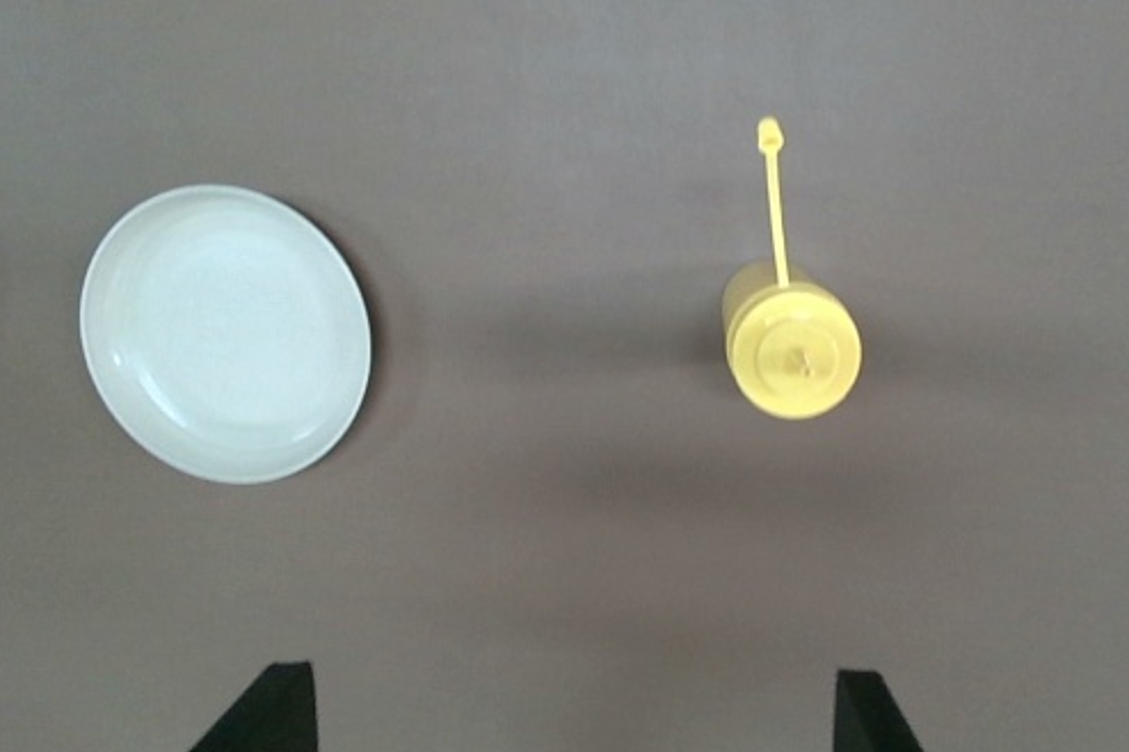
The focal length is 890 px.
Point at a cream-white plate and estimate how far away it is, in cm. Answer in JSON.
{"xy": [227, 330], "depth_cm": 60.0}
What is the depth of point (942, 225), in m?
0.56
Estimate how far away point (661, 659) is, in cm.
63.6
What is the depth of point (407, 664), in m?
0.65
